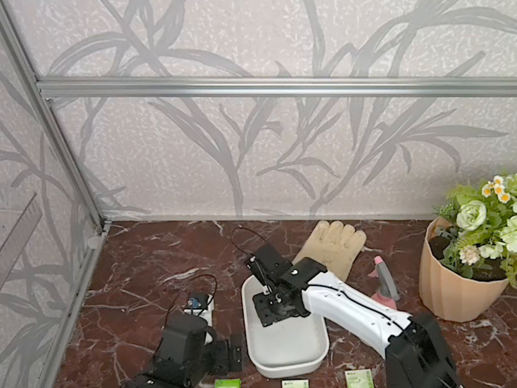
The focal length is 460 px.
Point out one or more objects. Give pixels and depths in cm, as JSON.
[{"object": "artificial green white flowers", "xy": [472, 226], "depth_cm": 86.0}, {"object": "terracotta flower pot", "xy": [453, 296], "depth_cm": 91.3}]
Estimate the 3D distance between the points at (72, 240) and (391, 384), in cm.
89.4
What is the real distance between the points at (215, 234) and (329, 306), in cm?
57.5
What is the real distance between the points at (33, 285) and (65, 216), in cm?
21.6
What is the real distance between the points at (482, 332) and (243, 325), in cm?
52.9
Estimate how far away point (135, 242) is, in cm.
118.7
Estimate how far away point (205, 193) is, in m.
1.21
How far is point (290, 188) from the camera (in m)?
1.20
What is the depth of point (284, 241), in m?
1.19
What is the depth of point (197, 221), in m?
1.23
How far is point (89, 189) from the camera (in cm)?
117.5
